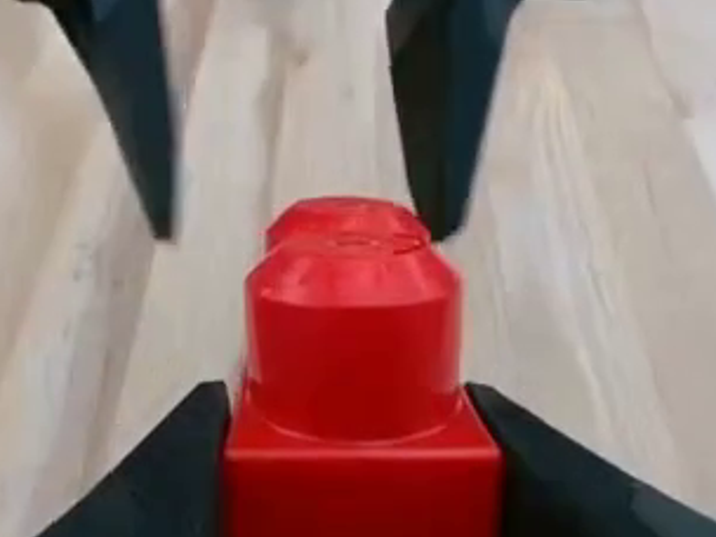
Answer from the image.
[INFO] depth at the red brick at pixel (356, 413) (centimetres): 8
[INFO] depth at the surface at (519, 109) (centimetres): 37
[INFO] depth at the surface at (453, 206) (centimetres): 14
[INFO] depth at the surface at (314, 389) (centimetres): 8
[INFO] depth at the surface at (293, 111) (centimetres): 37
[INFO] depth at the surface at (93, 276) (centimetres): 30
